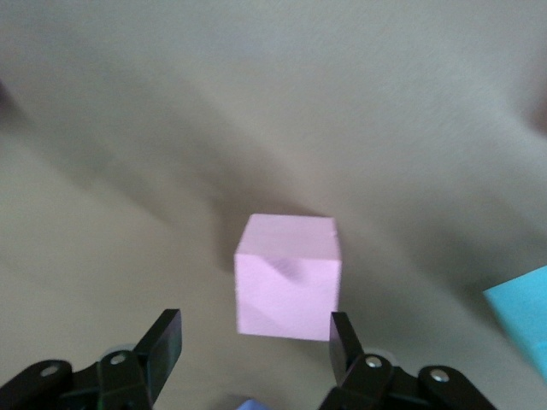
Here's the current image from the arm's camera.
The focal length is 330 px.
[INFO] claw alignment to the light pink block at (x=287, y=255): 17 mm right; 33 mm up
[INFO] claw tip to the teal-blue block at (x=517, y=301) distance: 191 mm
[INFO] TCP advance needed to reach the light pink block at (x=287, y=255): 28 mm
